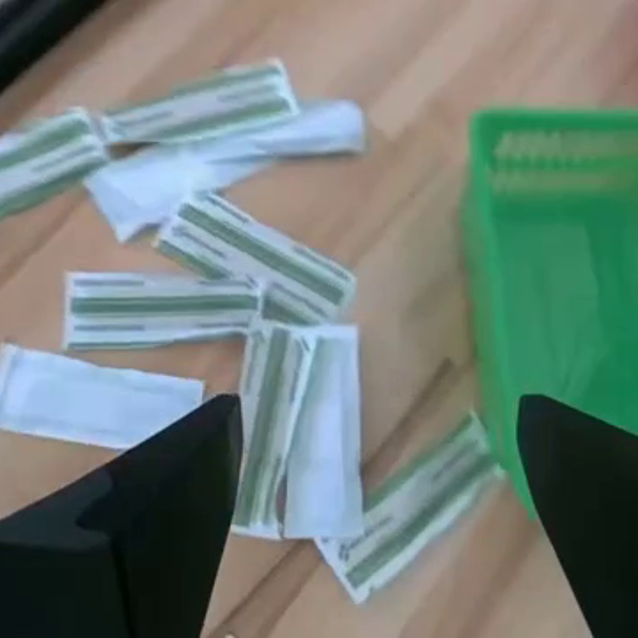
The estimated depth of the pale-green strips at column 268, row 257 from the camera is 25.9cm.
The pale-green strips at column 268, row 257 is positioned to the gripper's left.
